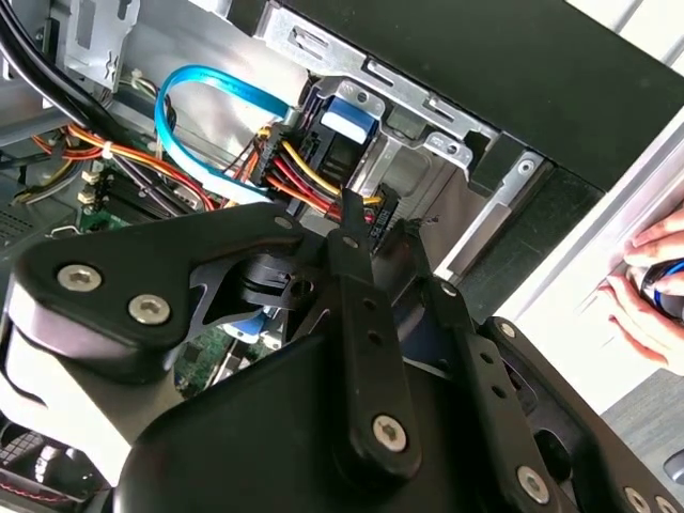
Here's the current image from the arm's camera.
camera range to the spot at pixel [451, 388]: 3.5 inches
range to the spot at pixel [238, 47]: 11.8 inches
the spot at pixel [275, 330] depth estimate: 7.9 inches
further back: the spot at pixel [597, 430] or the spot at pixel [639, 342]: the spot at pixel [639, 342]
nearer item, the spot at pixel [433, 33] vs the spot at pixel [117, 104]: the spot at pixel [433, 33]
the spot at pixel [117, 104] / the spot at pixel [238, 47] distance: 4.2 inches
